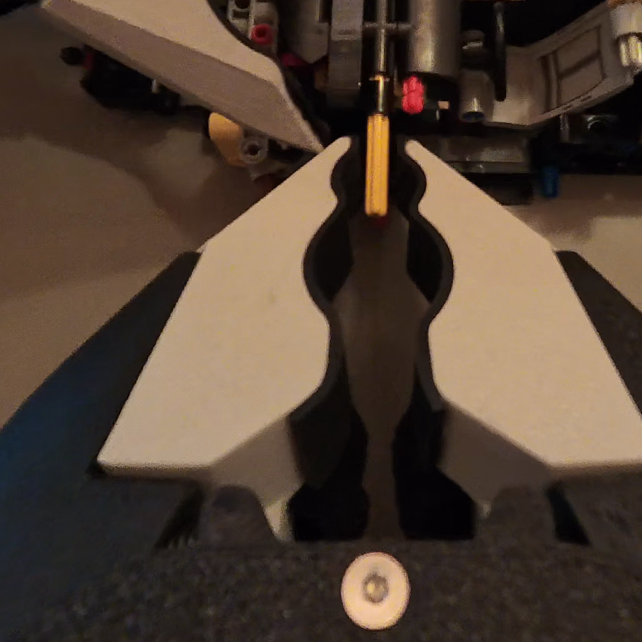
Estimate depth: the thin yellow axle @ (377, 171). Answer: 5 inches
I'm checking: the spot at pixel (460, 243) further than 3 inches from the camera? Return a boolean. Answer: True
Which object, the spot at pixel (429, 266) or the spot at pixel (71, 431), has more distance to the camera? Answer: The spot at pixel (429, 266)
Please tell me the depth of the spot at pixel (333, 174) as seen from the camera. Answer: 4 inches
